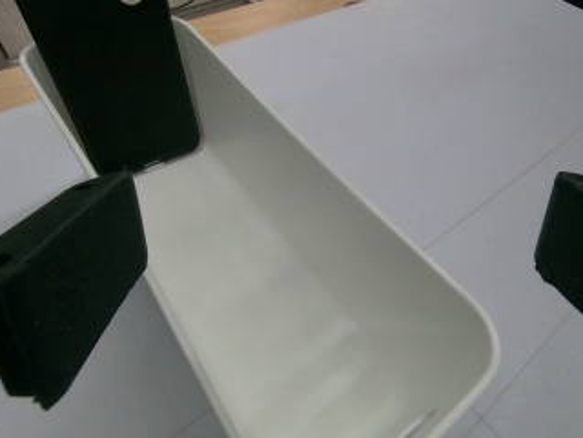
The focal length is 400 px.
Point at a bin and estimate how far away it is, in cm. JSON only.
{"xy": [476, 320], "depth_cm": 14.8}
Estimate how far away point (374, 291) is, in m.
0.203
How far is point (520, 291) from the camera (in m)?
0.265
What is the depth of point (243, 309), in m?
0.236
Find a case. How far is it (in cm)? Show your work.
Position in the image: (121, 83)
Edge pixels: (58, 91), (182, 59)
Size in the image = sqrt((182 - 58)**2 + (91 - 59)**2) = 128 px
Actual size ~ 7.7 cm
Distance = focal length * actual size / size in the image = 400 * 7.7 / 128 = 24.1 cm
